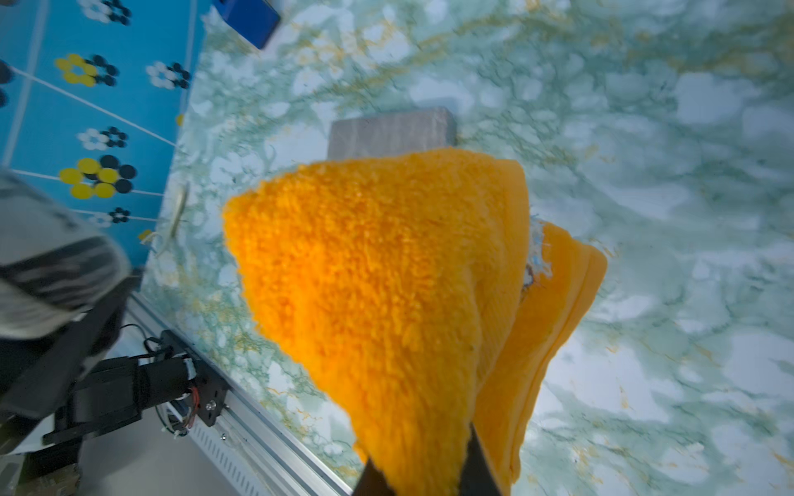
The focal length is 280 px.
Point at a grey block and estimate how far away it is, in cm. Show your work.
Position in the image: (387, 135)
Edge pixels: (329, 142), (455, 126)
Size in the image = sqrt((455 - 329)**2 + (142 - 126)**2) = 127 px
True size ~ 15.4 cm
Distance = focal length * true size / size in the image = 280 * 15.4 / 127 = 34.0 cm
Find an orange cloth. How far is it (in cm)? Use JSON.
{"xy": [379, 250], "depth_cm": 5.9}
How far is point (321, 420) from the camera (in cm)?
35.4
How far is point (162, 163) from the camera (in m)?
0.60
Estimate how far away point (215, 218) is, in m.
0.48
